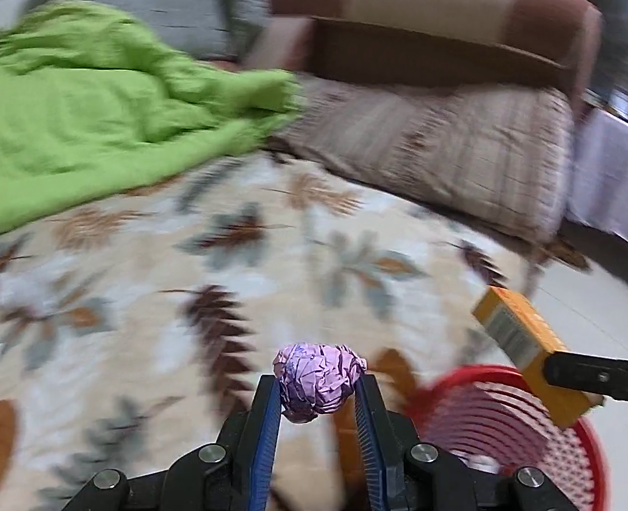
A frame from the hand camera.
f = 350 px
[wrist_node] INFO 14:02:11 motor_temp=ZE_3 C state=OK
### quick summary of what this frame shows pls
A black gripper holds a shiny purple crumpled ball in front of a leaf-patterned bed cover, with a green cloth, a striped pillow, an orange box and a red basket also in view.

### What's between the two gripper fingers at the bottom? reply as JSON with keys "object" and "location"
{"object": "crumpled purple ball", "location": "between the gripper fingers"}

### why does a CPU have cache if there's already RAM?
Cache is much faster than RAM, so keeping recently used data there saves the CPU from waiting.

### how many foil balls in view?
one foil ball

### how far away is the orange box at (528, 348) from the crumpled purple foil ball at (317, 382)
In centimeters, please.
Roughly 13.8 cm

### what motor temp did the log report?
ZE_3 C

